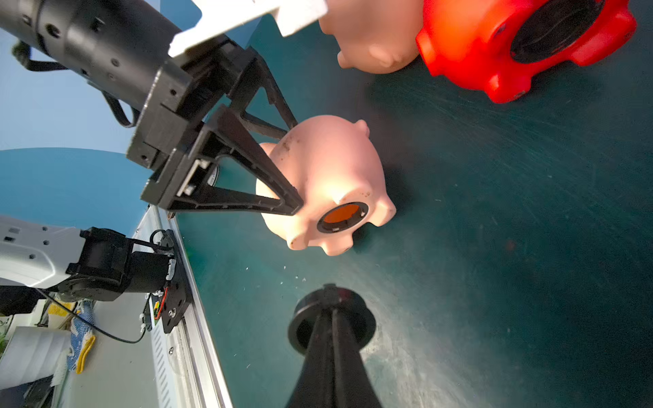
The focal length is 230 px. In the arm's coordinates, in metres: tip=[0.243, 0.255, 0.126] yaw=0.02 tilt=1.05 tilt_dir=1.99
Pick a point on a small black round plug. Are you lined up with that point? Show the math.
Small black round plug: at (300, 330)
Going straight down, the gripper lands at: (410, 322)
Error right in the picture ≈ -0.011 m
Error up in the picture ≈ -0.002 m
Picture right, in the arm's axes = (cos(yaw), sin(yaw)) = (cos(0.02), sin(0.02)) = (1.000, 0.020)
Picture up, in the arm's axes = (-sin(yaw), cos(yaw)) = (-0.020, 1.000)
Move = error right × picture right + error up × picture up = -0.011 × (1.000, 0.020) + (-0.002) × (-0.020, 1.000) = (-0.011, -0.002) m
Target = tip + move = (0.243, 0.255) + (-0.011, -0.002) = (0.232, 0.253) m
Distance to move = √((-0.011)² + (-0.002)²) = 0.011 m
Lined up (within 0.02 m)? 0.011 < 0.02, so yes
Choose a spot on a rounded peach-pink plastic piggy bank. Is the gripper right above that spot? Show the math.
Rounded peach-pink plastic piggy bank: at (329, 169)
Going straight down, the gripper lands at: (410, 322)
Error right in the picture ≈ -0.018 m
Error up in the picture ≈ 0.093 m
Picture right, in the arm's axes = (cos(yaw), sin(yaw)) = (cos(0.02), sin(0.02)) = (1.000, 0.020)
Picture up, in the arm's axes = (-sin(yaw), cos(yaw)) = (-0.020, 1.000)
Move = error right × picture right + error up × picture up = -0.018 × (1.000, 0.020) + 0.093 × (-0.020, 1.000) = (-0.020, 0.093) m
Target = tip + move = (0.243, 0.255) + (-0.020, 0.093) = (0.223, 0.348) m
Distance to move = √((-0.020)² + 0.093²) = 0.095 m
Lined up (within 0.02 m)? 0.095 ≥ 0.02, so no
